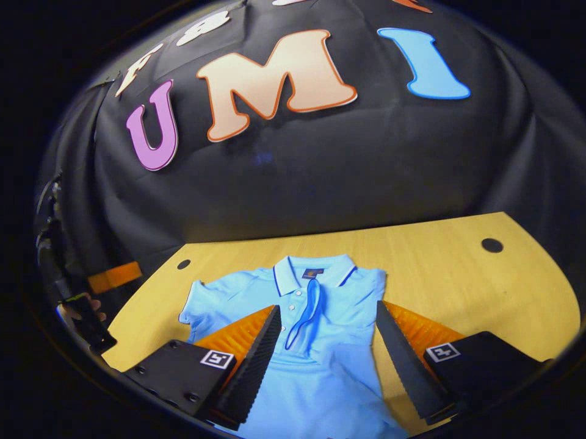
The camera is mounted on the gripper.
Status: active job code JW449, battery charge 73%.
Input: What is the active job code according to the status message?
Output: The active job code is JW449.
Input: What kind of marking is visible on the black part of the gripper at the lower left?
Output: A black-and-white square marker.
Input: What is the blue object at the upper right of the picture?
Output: It is a blue cut-out of the letter I.
Input: I need to know: is the counter at pixel (472, 286) nearer the camera than the spot at pixel (434, 153) is? Return a boolean.
Output: True
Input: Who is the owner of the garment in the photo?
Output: Cannot be determined from the photo.
